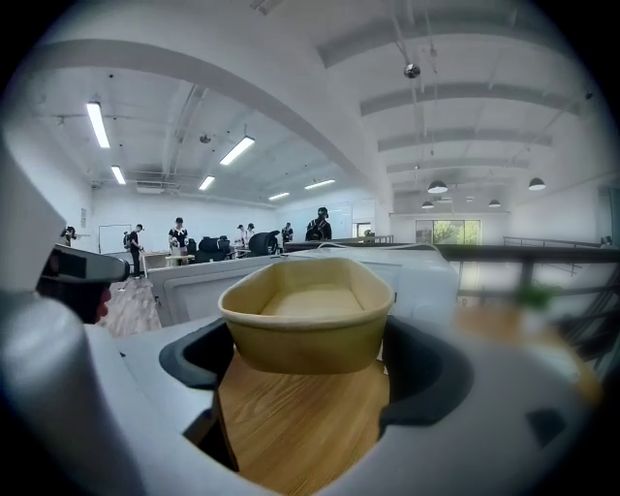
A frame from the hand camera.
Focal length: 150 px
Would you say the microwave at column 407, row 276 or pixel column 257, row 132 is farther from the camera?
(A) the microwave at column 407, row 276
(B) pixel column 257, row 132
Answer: B
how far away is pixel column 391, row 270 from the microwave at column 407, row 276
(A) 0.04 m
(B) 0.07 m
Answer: A
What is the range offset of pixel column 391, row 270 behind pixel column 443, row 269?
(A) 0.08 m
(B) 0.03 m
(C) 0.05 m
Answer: A
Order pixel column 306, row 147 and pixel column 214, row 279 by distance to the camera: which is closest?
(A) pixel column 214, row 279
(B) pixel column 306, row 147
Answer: A
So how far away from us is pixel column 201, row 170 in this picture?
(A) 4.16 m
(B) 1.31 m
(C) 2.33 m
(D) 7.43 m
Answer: A
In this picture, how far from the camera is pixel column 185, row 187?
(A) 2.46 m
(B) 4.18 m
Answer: B
